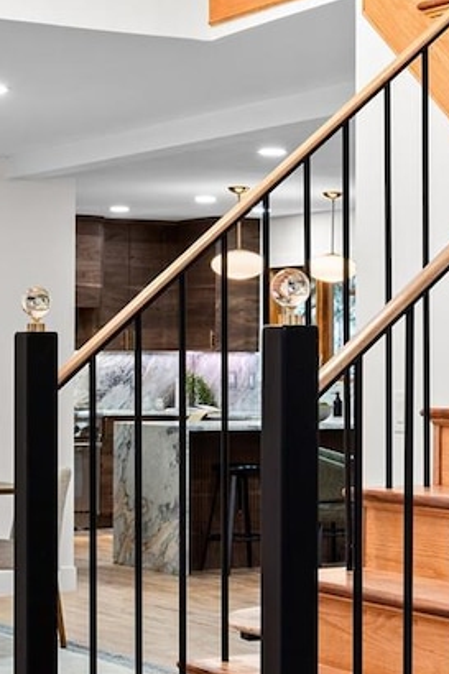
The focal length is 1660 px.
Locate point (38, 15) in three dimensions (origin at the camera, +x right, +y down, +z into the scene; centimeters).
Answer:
(-69, -120, 622)

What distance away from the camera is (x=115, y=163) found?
30.3ft

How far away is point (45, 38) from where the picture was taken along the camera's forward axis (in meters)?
6.49

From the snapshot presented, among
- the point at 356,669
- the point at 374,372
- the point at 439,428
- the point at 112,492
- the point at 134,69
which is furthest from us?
the point at 112,492

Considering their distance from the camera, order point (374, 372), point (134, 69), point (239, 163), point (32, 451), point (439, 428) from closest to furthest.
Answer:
point (32, 451)
point (439, 428)
point (374, 372)
point (134, 69)
point (239, 163)

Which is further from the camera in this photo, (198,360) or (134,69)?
(198,360)

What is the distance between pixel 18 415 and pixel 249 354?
1019cm

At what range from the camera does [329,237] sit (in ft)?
43.6

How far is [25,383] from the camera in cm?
372

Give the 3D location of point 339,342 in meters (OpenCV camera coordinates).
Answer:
(0.89, 0.05, 12.92)

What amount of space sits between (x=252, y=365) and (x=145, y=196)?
235 cm

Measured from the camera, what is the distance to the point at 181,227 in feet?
45.9

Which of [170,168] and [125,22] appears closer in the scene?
[125,22]

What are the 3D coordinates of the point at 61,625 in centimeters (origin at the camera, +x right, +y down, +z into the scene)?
(-77, 136, 779)

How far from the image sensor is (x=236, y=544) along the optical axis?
11.2m

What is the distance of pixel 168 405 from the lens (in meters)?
14.0

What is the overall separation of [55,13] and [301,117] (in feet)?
5.84

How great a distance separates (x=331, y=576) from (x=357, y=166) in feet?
5.85

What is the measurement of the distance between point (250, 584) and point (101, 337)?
6.69 metres

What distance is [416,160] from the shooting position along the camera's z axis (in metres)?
5.28

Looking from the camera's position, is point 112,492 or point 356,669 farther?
point 112,492

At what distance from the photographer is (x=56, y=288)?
9959 millimetres

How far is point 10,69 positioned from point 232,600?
3.59m
